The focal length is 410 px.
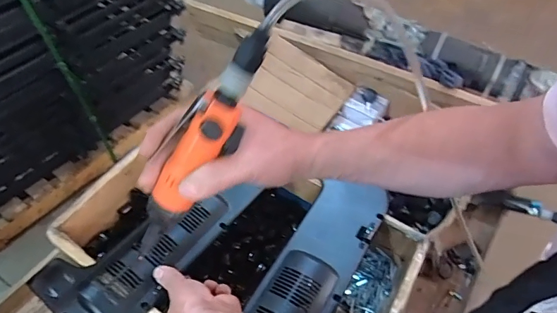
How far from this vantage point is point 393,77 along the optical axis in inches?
37.91

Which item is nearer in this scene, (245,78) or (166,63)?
(245,78)

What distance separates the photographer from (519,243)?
0.888 meters

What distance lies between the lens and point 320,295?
600mm

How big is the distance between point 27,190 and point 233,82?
1.552 m

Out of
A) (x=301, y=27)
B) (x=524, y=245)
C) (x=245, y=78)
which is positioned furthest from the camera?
(x=301, y=27)

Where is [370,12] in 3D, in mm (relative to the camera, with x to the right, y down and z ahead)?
(244, -382, 1100)

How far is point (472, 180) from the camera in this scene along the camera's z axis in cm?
43.8

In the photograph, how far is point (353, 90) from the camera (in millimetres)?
977

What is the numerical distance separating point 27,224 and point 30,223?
0.012 m

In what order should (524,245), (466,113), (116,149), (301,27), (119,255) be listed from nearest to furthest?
(466,113), (119,255), (524,245), (301,27), (116,149)

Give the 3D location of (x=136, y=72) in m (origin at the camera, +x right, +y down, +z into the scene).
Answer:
(-0.678, -0.398, 1.977)

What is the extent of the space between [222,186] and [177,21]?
1.522 m

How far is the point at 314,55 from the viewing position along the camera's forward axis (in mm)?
1006

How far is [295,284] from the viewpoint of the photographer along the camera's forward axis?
60.7 centimetres

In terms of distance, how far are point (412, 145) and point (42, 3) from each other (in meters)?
1.177

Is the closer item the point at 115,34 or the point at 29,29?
the point at 29,29

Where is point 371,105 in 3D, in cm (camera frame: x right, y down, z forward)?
(21.4, -11.8, 95.8)

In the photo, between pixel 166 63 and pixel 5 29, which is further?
pixel 166 63

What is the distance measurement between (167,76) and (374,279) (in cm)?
150.1

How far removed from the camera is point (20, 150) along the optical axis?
1633mm

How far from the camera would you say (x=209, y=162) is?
364 mm

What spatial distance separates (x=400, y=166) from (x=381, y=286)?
1.274ft
